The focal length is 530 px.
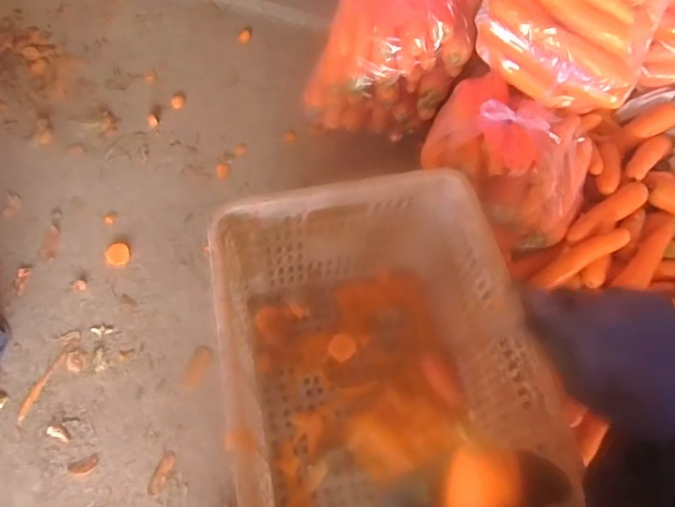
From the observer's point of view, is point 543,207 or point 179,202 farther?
point 179,202

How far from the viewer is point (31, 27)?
1226 mm

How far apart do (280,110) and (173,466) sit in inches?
30.05

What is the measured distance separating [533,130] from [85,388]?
81.7cm

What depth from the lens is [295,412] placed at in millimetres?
859

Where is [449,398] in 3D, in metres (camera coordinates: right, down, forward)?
(0.180, 0.233, 0.850)

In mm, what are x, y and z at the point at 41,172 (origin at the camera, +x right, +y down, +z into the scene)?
(-589, -161, 1052)

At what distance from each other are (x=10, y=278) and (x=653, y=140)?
48.32 inches

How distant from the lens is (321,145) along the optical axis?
1.09 metres

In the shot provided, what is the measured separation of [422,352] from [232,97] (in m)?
0.71

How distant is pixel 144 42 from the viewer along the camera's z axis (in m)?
1.23

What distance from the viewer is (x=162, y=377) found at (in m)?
0.88

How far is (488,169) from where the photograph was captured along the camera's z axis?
2.606 ft

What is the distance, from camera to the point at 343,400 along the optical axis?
0.87 meters

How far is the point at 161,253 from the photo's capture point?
3.198ft

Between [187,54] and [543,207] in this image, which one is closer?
[543,207]

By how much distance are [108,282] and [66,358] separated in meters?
0.15

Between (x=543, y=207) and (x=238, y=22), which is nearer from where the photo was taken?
(x=543, y=207)

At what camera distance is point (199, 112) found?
1.15 metres

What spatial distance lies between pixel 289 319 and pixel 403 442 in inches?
11.03

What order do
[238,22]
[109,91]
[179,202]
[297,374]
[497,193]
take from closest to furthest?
[497,193], [297,374], [179,202], [109,91], [238,22]

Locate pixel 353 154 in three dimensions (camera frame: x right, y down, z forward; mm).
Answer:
(33, -201, 1078)

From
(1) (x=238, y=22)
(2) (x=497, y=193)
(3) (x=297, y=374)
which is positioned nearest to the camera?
(2) (x=497, y=193)
